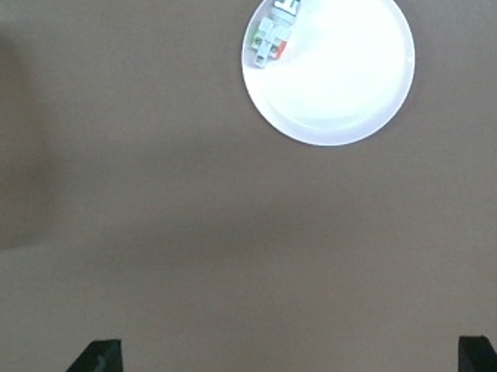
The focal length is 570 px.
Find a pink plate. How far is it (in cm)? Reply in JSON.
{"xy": [356, 97], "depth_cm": 62.4}
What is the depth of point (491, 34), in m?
0.615
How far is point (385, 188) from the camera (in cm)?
64.3
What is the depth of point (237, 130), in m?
0.637
